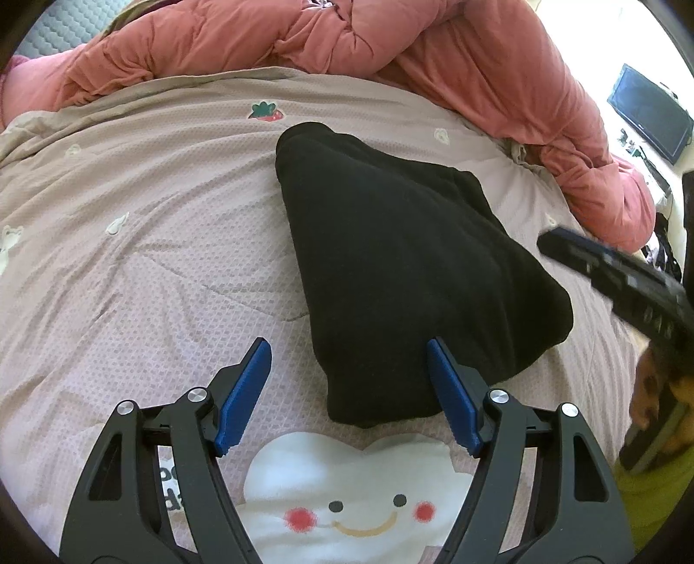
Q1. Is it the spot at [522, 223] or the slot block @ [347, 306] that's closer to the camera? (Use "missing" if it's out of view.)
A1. missing

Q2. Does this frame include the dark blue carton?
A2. no

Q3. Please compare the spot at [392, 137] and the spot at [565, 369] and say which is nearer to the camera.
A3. the spot at [565, 369]

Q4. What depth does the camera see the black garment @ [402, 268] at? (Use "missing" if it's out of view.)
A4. 12.9 centimetres

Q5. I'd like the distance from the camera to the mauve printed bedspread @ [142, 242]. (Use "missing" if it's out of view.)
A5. 16.8 centimetres

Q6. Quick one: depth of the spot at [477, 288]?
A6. 13.5 centimetres

